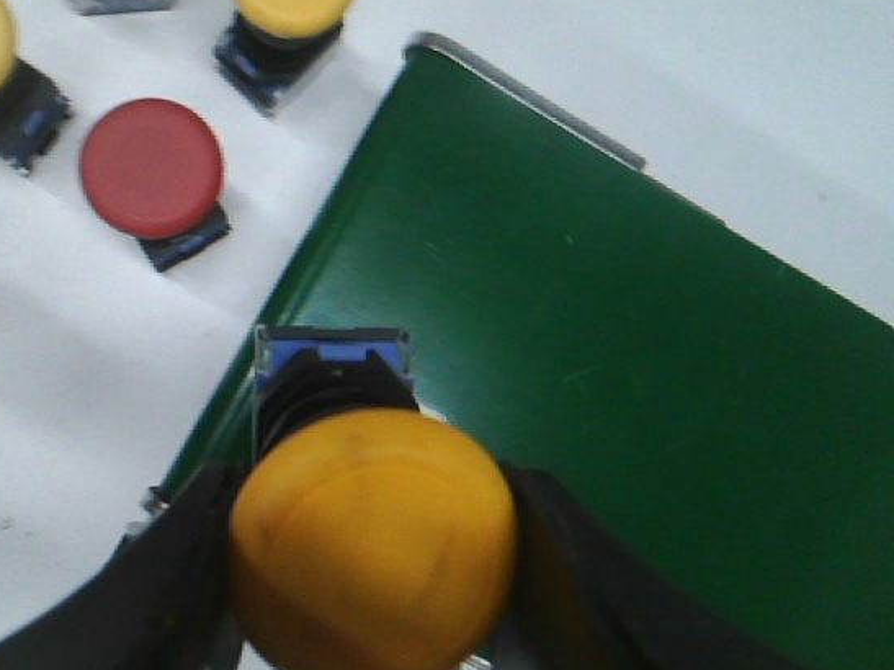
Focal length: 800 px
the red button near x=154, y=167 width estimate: 3.8 centimeters
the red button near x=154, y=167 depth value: 21.8 centimeters
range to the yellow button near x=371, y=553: 10.0 centimeters
